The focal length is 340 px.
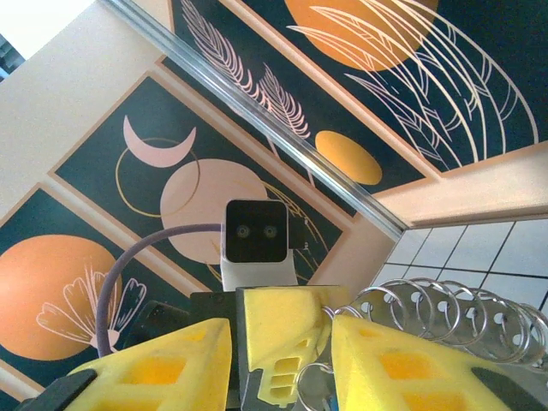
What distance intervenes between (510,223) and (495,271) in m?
0.092

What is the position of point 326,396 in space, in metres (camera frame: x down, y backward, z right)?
(0.085, -0.153, 0.024)

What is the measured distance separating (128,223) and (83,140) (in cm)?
20.9

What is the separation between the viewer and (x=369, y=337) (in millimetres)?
76

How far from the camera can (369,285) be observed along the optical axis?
820 millimetres

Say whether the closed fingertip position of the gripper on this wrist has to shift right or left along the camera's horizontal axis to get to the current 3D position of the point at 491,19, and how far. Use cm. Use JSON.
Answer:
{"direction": "right", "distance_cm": 22.1}

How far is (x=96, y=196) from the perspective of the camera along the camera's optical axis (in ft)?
2.449

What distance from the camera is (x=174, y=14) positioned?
720 millimetres

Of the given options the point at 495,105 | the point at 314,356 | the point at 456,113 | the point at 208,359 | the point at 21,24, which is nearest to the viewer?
the point at 208,359

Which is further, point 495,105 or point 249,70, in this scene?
point 249,70

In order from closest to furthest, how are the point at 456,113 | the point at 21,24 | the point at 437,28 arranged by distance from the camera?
the point at 437,28, the point at 456,113, the point at 21,24

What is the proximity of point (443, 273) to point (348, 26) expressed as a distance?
439mm

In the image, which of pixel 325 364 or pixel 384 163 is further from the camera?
pixel 384 163

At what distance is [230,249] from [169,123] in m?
0.663

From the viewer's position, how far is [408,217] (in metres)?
0.819

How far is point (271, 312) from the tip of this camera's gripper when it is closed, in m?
0.042

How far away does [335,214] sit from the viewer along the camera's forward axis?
0.863 m

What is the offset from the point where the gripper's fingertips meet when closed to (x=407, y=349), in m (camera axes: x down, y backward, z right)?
(-0.005, 0.023, 0.026)

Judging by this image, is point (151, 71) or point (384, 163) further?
point (151, 71)

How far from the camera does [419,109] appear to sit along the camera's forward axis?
509 mm

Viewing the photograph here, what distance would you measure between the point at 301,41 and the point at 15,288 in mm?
739

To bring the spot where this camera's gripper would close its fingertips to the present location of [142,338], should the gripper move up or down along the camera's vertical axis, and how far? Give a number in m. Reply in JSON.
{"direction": "down", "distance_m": 0.061}

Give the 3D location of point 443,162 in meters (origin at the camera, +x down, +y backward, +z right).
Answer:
(-0.080, -0.573, 0.288)

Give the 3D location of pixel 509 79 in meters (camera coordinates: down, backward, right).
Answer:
(-0.148, -0.382, 0.270)

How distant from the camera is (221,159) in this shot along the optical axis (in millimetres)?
819

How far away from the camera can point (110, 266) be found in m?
0.737

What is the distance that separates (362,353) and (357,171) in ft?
2.486
